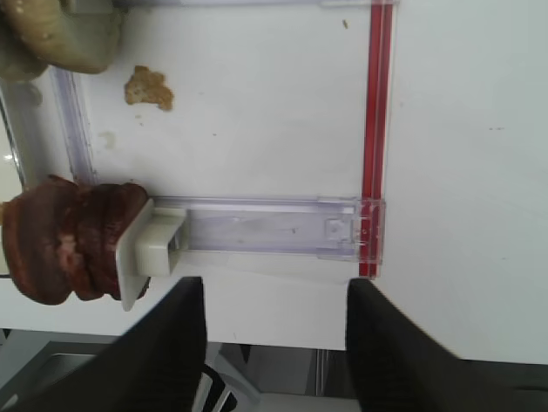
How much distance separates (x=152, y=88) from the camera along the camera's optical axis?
222 mm

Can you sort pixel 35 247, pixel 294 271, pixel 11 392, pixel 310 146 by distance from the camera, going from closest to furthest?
1. pixel 35 247
2. pixel 310 146
3. pixel 294 271
4. pixel 11 392

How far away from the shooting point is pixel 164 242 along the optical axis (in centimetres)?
21.3

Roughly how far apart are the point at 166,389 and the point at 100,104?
0.610 feet

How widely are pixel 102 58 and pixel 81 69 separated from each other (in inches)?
0.55

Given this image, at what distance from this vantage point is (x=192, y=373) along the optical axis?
0.338ft

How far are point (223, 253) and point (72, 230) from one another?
0.09m

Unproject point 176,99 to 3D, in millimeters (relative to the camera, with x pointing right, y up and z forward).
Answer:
(-51, 56, 224)

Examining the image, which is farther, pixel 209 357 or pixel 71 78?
pixel 209 357

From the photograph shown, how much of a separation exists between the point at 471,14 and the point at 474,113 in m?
0.05

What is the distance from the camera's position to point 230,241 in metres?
0.25

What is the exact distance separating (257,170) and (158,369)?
16.3cm

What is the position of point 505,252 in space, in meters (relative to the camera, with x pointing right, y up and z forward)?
(0.128, -0.026, 0.237)

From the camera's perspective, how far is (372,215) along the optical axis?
236mm

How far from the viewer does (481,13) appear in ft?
0.63

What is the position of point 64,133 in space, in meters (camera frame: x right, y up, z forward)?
(-0.117, 0.041, 0.239)

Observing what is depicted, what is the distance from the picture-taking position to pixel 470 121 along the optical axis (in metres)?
0.21

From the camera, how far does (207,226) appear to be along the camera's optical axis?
251 millimetres

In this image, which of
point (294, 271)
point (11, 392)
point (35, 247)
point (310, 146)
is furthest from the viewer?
point (11, 392)

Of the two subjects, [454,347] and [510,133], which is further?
[454,347]

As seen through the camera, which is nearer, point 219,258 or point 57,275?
point 57,275

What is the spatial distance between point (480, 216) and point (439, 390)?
0.607 feet

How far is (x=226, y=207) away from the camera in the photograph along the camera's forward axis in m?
0.24
